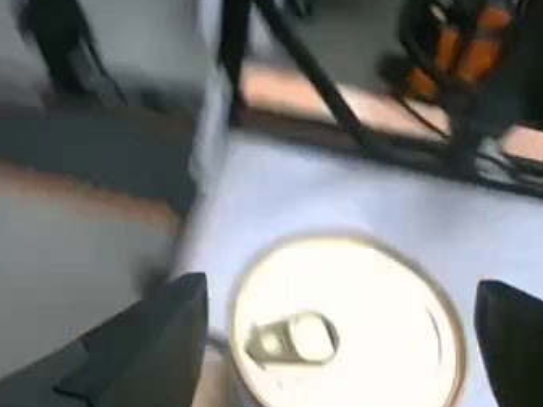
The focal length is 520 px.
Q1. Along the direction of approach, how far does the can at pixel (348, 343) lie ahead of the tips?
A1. 55 mm.

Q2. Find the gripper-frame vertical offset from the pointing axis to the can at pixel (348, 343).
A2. Down by 51 mm.

